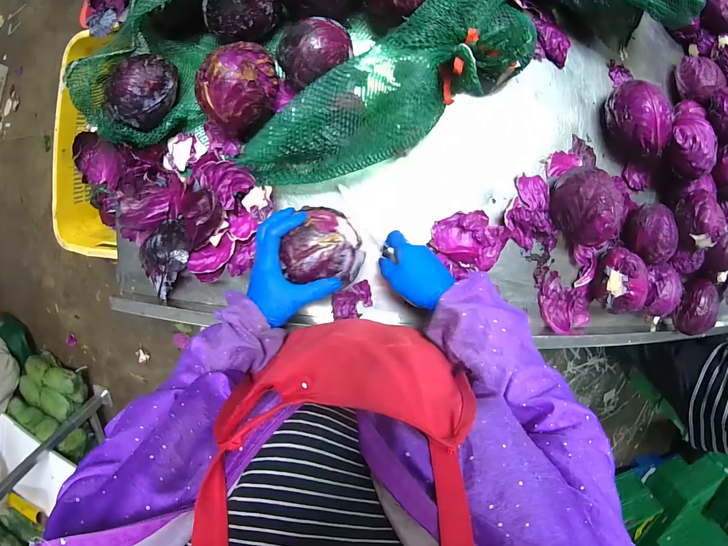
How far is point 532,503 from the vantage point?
6.70 inches

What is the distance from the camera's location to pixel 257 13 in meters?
0.34

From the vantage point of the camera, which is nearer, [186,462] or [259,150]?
[186,462]

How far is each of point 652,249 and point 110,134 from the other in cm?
81.4

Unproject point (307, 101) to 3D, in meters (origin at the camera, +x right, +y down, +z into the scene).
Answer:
(-0.062, -0.190, 0.356)

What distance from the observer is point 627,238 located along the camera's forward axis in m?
0.47

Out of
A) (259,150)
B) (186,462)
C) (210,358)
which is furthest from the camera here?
(259,150)

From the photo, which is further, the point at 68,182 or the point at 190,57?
the point at 68,182

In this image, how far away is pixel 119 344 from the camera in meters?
1.24

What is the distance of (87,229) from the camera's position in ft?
2.47

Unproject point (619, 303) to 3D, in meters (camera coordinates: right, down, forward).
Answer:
(0.394, 0.054, 0.437)

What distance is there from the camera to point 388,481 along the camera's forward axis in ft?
0.59

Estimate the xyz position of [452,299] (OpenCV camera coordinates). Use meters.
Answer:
(0.096, 0.029, 0.372)

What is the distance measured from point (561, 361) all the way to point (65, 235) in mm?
1844

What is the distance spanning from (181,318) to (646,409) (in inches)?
89.93

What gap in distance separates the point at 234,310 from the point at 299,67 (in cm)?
29.3

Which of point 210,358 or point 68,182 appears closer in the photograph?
point 210,358

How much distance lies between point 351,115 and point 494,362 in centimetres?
31.7

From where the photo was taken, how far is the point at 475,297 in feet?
1.29

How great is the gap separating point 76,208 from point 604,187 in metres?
1.15

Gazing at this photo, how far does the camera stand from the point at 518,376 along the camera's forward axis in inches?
13.14

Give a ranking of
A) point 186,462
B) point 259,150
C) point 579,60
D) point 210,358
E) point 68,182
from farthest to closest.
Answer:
1. point 68,182
2. point 579,60
3. point 259,150
4. point 210,358
5. point 186,462

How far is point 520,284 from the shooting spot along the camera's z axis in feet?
1.66
